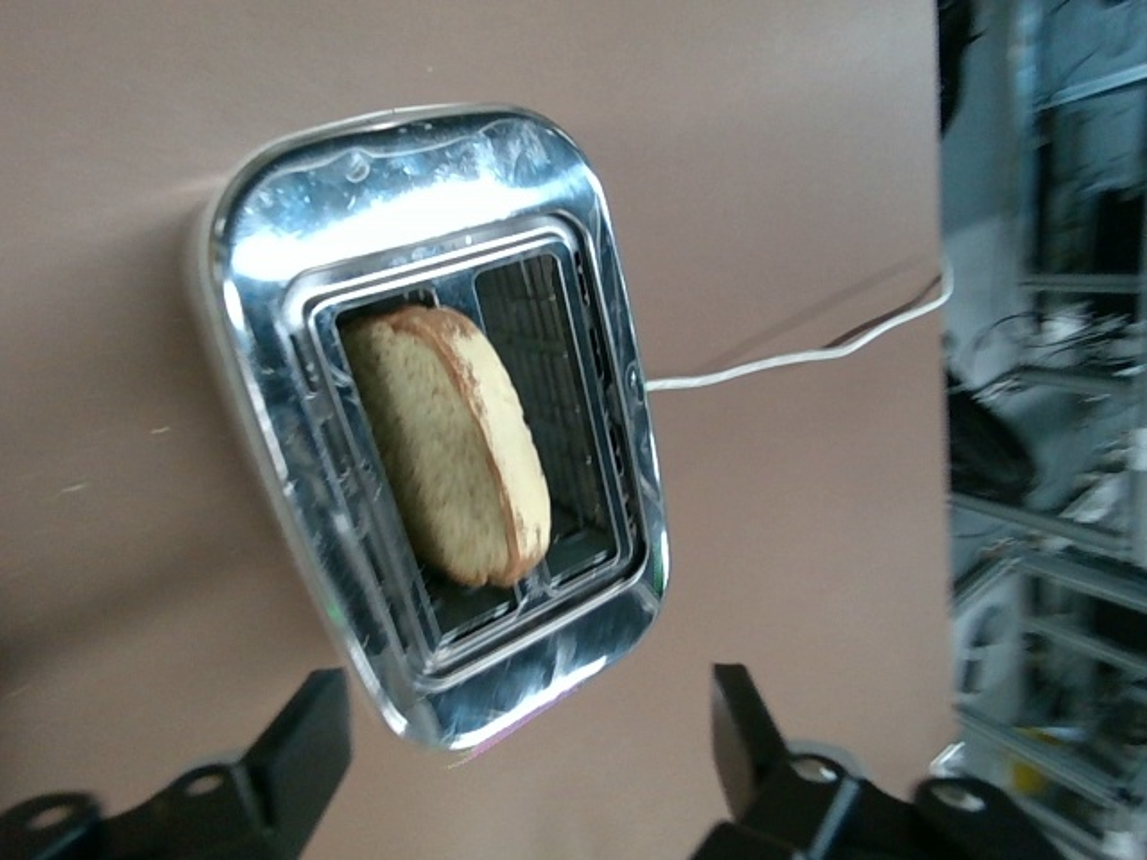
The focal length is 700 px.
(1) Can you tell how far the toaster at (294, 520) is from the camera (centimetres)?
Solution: 23.9cm
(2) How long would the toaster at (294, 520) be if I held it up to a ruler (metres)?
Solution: 0.248m
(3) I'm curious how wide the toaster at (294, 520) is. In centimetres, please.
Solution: 15.5cm
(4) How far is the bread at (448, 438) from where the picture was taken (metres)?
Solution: 0.238m
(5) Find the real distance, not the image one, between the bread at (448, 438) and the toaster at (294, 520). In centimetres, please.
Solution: 6.1cm
